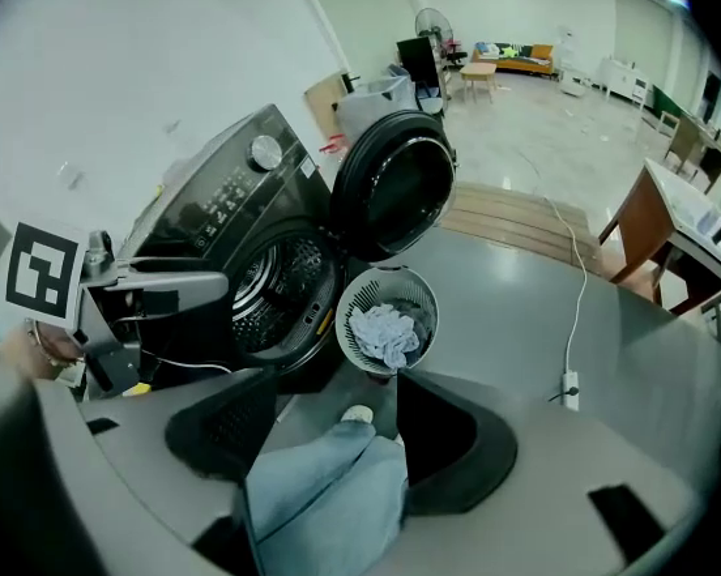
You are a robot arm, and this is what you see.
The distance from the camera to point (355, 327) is 72.5 centimetres.
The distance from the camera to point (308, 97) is 102.2 centimetres.
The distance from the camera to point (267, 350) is 56.3 centimetres.
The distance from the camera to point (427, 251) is 97.0 centimetres.
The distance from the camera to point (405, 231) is 60.0 centimetres.
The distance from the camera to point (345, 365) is 86.6 centimetres.
